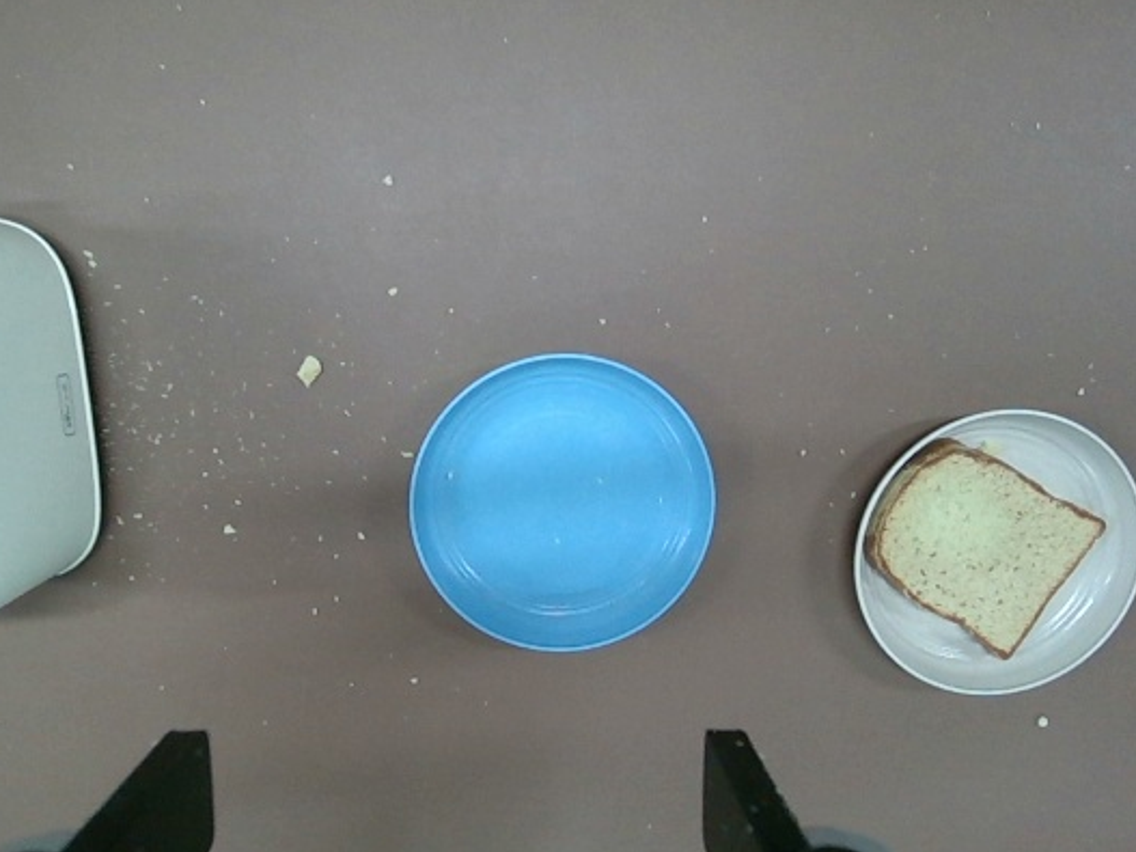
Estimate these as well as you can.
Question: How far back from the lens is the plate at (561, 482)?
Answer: The depth is 55.7 cm.

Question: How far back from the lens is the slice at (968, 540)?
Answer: The depth is 55.4 cm.

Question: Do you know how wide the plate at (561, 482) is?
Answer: About 19.9 cm, judging by the image.

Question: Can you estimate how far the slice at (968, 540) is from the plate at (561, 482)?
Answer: Estimated: 27.5 cm.

